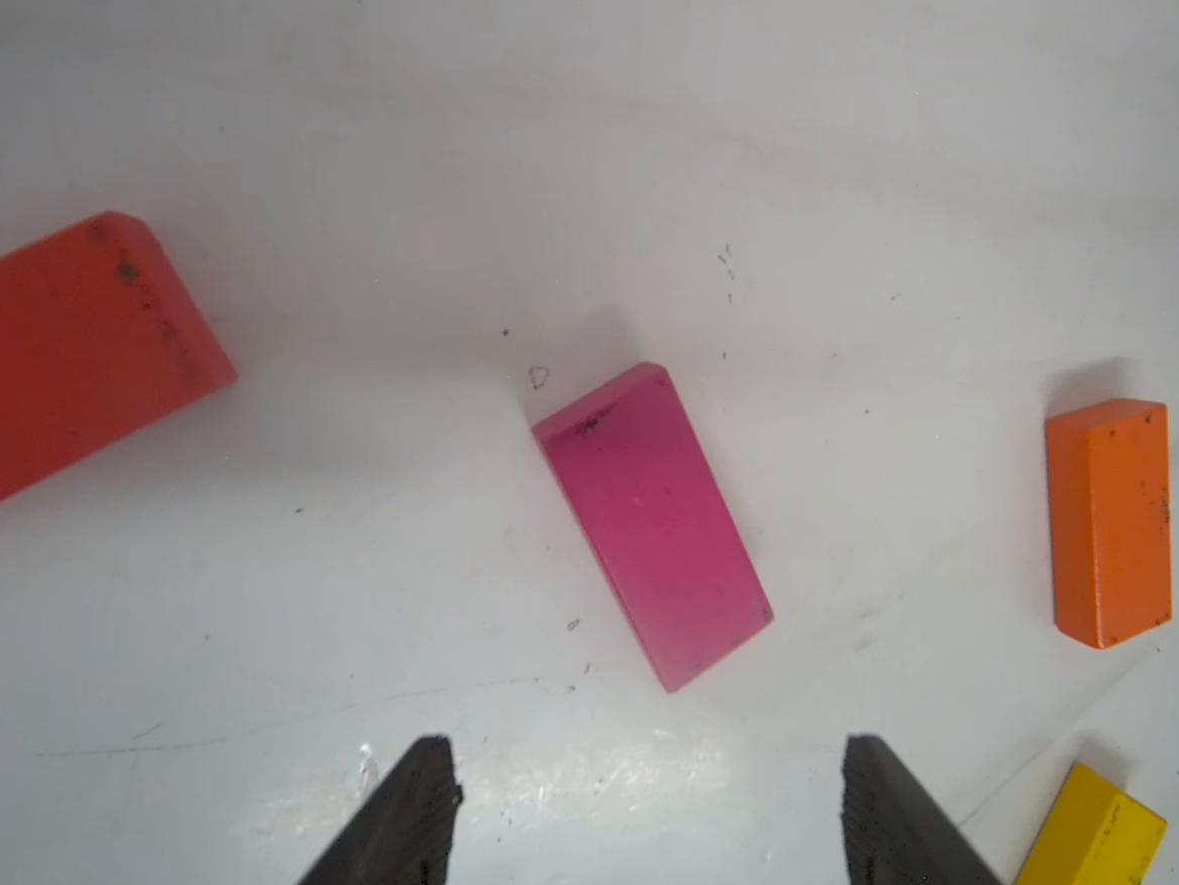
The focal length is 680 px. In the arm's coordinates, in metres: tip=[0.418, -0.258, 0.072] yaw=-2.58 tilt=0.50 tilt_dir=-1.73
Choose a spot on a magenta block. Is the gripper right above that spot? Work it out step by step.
Magenta block: at (651, 525)
Going straight down, the gripper lands at: (563, 616)
Error right in the image ≈ 0.016 m
Error up in the image ≈ 0.021 m
Image right, in the arm's axes = (cos(yaw), sin(yaw)) = (cos(-2.58), sin(-2.58)) = (-0.846, -0.533)
Image up, in the arm's axes = (-sin(yaw), cos(yaw)) = (0.533, -0.846)
Move = error right × image right + error up × image up = 0.016 × (-0.846, -0.533) + 0.021 × (0.533, -0.846) = (-0.002, -0.026) m
New position = tip + move = (0.418, -0.258) + (-0.002, -0.026) = (0.416, -0.284) m
Distance to move = √((-0.002)² + (-0.026)²) = 0.026 m
Lined up (within 0.02 m)? 0.026 ≥ 0.02, so no
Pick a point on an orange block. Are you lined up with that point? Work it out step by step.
Orange block: at (1110, 525)
Going straight down, the gripper lands at: (563, 616)
Error right in the image ≈ 0.147 m
Error up in the image ≈ 0.008 m
Image right, in the arm's axes = (cos(yaw), sin(yaw)) = (cos(-2.58), sin(-2.58)) = (-0.846, -0.533)
Image up, in the arm's axes = (-sin(yaw), cos(yaw)) = (0.533, -0.846)
Move = error right × image right + error up × image up = 0.147 × (-0.846, -0.533) + 0.008 × (0.533, -0.846) = (-0.120, -0.085) m
New position = tip + move = (0.418, -0.258) + (-0.120, -0.085) = (0.298, -0.343) m
Distance to move = √((-0.120)² + (-0.085)²) = 0.147 m
Lined up (within 0.02 m)? 0.147 ≥ 0.02, so no
